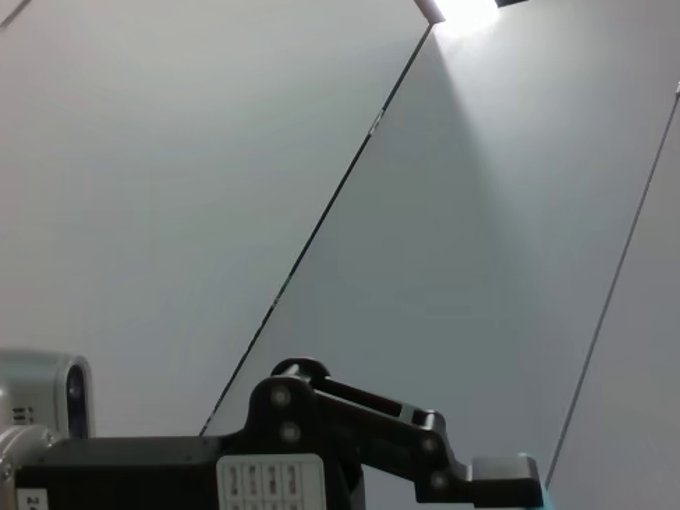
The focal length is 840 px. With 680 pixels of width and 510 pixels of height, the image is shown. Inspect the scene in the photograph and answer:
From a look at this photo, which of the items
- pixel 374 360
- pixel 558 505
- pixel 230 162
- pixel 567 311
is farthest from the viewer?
pixel 230 162

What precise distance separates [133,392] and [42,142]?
0.830 ft

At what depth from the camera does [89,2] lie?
82.1 centimetres

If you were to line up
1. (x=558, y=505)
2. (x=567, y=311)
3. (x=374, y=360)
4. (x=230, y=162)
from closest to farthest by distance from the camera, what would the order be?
(x=558, y=505)
(x=567, y=311)
(x=374, y=360)
(x=230, y=162)

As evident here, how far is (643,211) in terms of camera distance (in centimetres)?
74.2

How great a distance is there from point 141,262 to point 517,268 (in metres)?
0.369

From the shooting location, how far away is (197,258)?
893 mm

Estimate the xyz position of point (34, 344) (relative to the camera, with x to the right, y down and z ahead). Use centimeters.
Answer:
(-27.4, 8.0, 76.5)

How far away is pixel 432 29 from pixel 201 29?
409 millimetres

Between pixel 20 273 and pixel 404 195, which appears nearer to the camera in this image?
pixel 20 273

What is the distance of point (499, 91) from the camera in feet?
3.271

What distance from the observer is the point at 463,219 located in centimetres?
87.5

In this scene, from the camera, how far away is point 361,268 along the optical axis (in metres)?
0.919

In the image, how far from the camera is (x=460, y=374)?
2.414ft

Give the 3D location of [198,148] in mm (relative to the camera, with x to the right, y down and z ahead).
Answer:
(-151, -114, 901)

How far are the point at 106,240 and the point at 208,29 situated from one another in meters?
0.264

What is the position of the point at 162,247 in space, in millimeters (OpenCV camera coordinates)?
(-181, -8, 864)

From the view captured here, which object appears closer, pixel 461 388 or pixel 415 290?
pixel 461 388

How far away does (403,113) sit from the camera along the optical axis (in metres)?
1.087

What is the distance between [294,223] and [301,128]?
0.379 ft

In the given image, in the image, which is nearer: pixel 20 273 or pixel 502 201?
pixel 20 273

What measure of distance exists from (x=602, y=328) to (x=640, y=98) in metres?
0.283

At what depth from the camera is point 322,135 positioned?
40.73 inches
